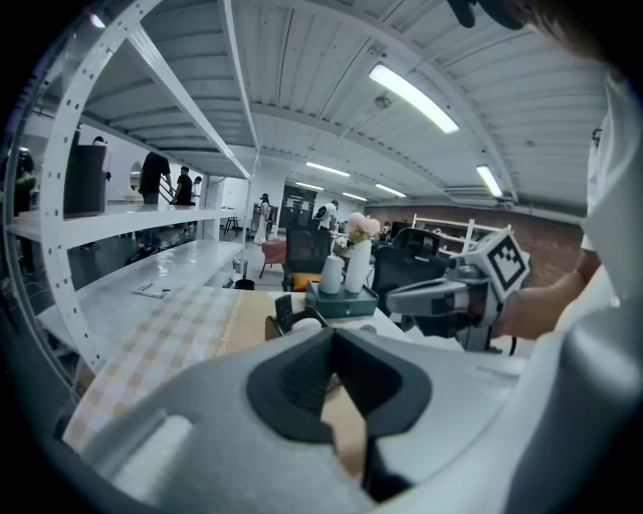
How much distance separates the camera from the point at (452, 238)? That's 3.47 m.
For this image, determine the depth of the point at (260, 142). Maybe 3.15 m.
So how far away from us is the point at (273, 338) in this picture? Approximately 0.25 m.
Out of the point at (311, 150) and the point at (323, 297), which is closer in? the point at (323, 297)
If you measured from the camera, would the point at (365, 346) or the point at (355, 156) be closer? The point at (365, 346) is nearer.
